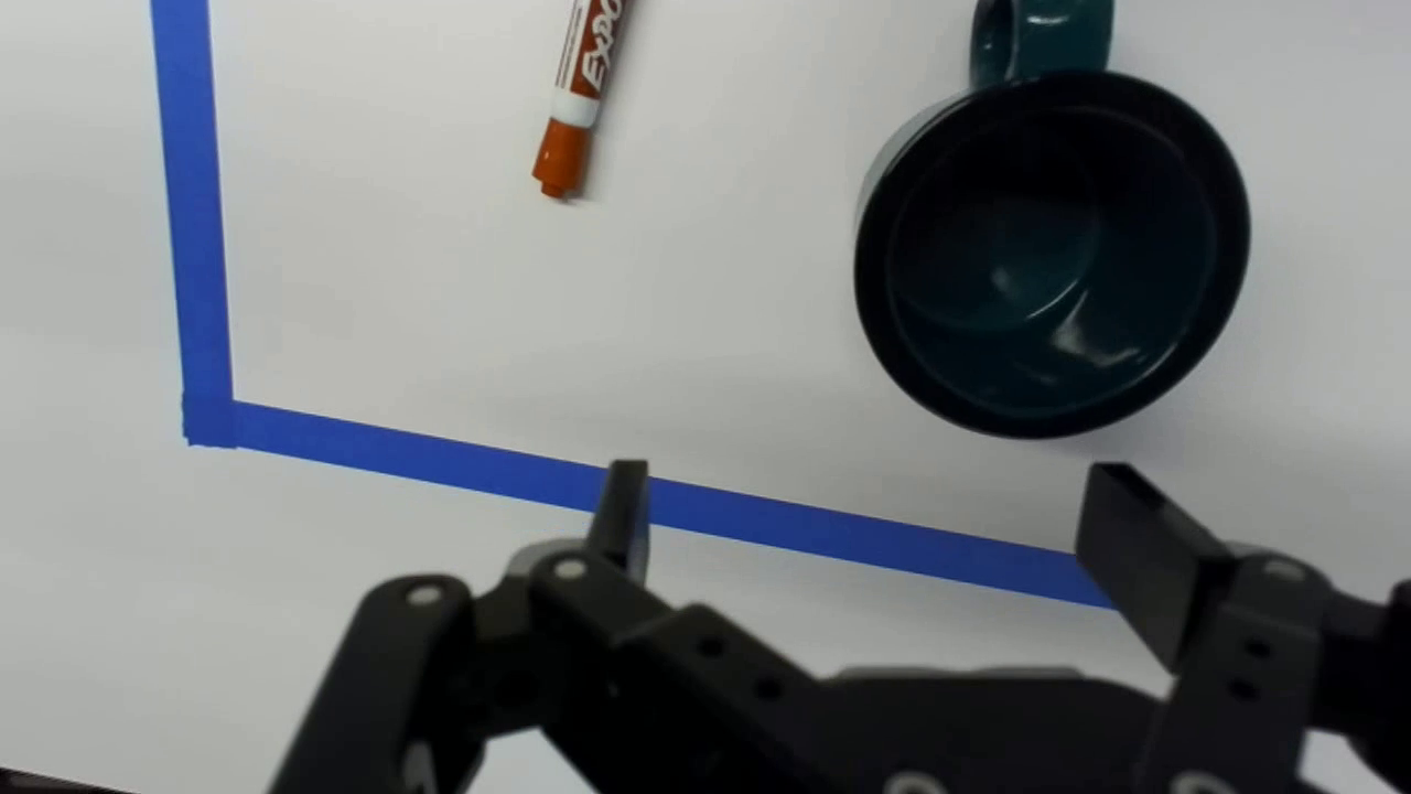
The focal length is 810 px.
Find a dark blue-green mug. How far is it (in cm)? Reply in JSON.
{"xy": [1055, 205], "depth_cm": 28.4}
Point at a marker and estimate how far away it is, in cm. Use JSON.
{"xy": [566, 147], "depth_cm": 29.7}
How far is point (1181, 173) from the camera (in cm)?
23.2
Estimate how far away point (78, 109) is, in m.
0.327
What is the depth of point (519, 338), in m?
0.345
